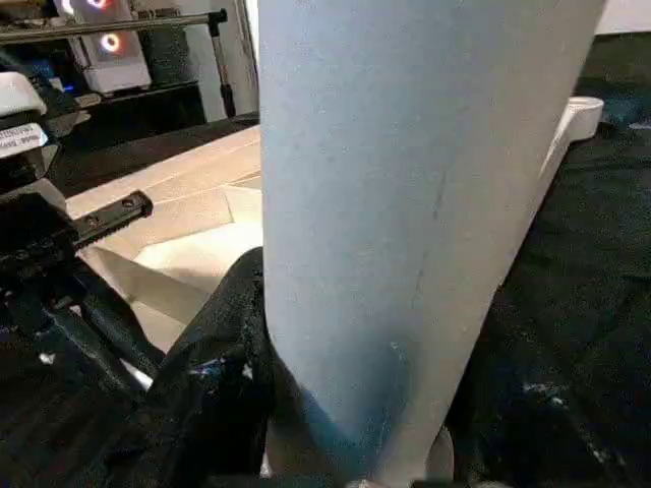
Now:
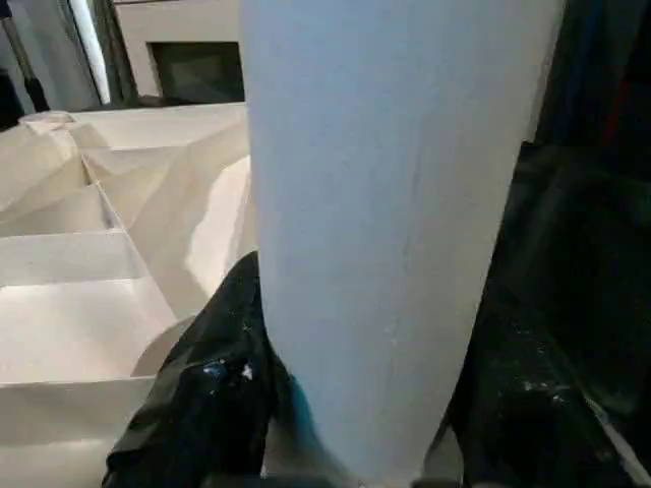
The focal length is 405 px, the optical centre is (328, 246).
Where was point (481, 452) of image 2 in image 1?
on the gripper
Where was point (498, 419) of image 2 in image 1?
on the gripper
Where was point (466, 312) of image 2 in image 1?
on the gripper
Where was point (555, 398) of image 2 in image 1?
on the gripper
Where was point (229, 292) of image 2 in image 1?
on the gripper
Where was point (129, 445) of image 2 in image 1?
on the gripper
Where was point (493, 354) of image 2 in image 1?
on the gripper
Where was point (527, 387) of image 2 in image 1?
on the gripper
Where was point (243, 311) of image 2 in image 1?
on the gripper
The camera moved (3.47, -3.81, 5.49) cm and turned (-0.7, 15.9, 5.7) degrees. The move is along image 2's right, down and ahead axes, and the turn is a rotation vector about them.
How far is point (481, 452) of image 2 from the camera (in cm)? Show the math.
Match in image 1: it moves with the camera, so can't triangulate
Depth ~ 6.8 cm
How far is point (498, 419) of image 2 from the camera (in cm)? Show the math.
Match in image 1: it moves with the camera, so can't triangulate
Depth ~ 6.3 cm
